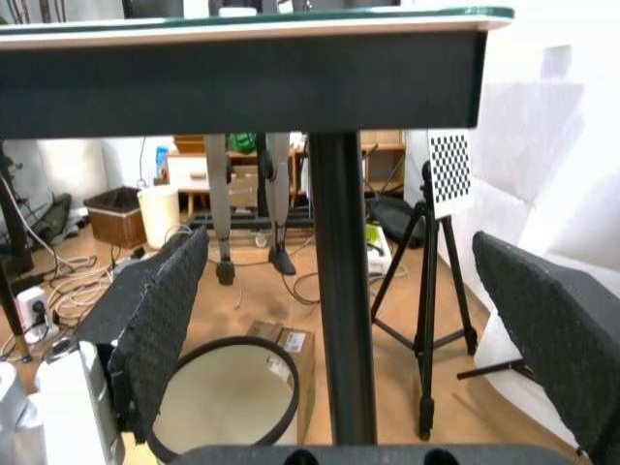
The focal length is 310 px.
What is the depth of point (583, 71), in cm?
80.4
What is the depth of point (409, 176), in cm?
212.2
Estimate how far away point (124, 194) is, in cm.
225.2
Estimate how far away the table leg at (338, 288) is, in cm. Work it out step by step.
Physical size ≈ 4.4 cm
Opposite edges: (320, 290), (367, 286)
Size in pixels = √((367 - 320)² + (290 - 286)²) = 47 px
Depth = focal length · physical size / size in pixels = 310 · 4.4 / 47 = 29.0 cm
